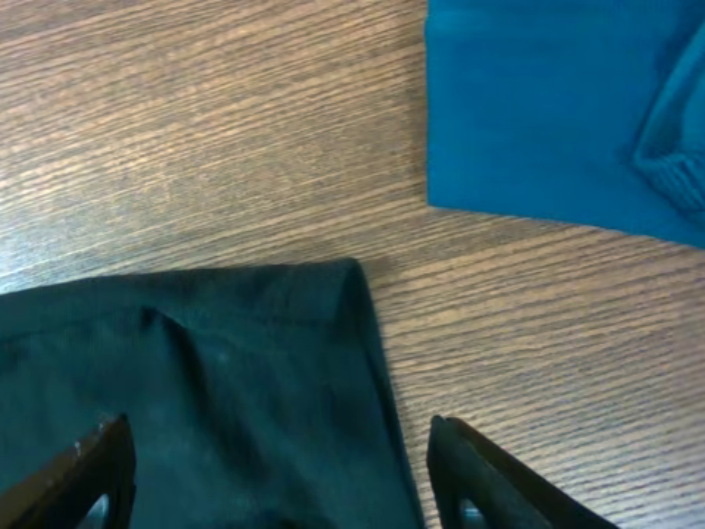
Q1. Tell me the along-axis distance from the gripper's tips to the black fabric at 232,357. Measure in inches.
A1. Approx. 2.1 inches.

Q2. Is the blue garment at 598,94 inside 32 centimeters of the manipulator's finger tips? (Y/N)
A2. Y.

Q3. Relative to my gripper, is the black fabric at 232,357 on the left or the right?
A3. Left.

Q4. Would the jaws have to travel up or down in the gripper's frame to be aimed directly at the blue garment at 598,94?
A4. Up.

